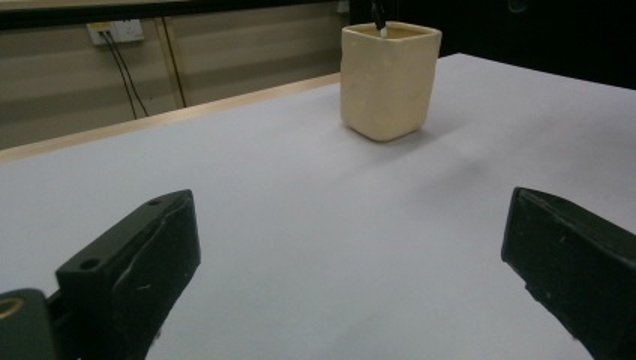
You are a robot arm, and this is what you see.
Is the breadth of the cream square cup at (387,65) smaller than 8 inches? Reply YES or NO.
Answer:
YES
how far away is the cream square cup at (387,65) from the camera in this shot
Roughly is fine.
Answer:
The estimated depth of the cream square cup at (387,65) from the camera is 0.31 meters.
